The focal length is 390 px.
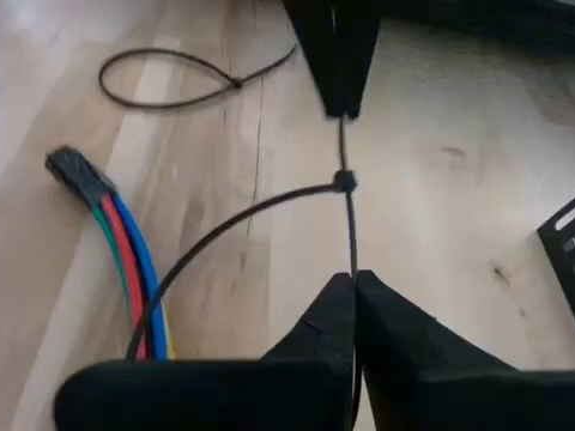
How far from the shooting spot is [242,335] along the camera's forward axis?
16.9cm

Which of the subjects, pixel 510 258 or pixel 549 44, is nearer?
pixel 510 258

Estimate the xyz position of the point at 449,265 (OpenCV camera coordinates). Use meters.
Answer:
(0.089, 0.027, 0.207)

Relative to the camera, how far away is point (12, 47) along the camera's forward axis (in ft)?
0.827

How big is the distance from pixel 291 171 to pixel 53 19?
19.9 centimetres

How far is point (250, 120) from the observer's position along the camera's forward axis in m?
0.248

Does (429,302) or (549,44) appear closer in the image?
(429,302)

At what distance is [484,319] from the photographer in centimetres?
19.1

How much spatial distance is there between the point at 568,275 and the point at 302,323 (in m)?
0.205

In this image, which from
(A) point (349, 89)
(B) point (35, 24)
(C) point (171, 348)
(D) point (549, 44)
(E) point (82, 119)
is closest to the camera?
(A) point (349, 89)

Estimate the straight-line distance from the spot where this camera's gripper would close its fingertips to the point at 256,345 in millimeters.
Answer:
77

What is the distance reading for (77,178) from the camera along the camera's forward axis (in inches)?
7.30

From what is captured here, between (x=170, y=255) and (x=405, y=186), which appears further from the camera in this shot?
(x=405, y=186)

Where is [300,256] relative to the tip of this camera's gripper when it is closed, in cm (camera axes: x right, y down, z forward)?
(-1.2, 0.2, 8.8)

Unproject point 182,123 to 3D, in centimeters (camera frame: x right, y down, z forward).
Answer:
(-6.2, -5.4, 23.6)

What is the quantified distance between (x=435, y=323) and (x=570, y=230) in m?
0.189

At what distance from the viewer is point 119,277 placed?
0.572 ft

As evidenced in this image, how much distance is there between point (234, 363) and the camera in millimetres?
37

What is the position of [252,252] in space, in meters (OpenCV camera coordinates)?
(-0.017, 0.018, 0.194)

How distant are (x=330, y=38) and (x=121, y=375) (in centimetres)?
9.1

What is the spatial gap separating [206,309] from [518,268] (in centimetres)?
17.3

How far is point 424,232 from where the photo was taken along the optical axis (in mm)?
217

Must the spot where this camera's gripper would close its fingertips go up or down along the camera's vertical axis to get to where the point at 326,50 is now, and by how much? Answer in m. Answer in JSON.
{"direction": "up", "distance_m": 0.063}

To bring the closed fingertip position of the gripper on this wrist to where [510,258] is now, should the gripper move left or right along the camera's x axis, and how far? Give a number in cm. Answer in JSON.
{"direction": "right", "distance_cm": 11.1}

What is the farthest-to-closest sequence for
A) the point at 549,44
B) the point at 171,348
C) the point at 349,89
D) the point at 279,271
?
1. the point at 549,44
2. the point at 279,271
3. the point at 171,348
4. the point at 349,89

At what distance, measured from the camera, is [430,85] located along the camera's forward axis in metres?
0.304

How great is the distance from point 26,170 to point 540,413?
23.0 cm
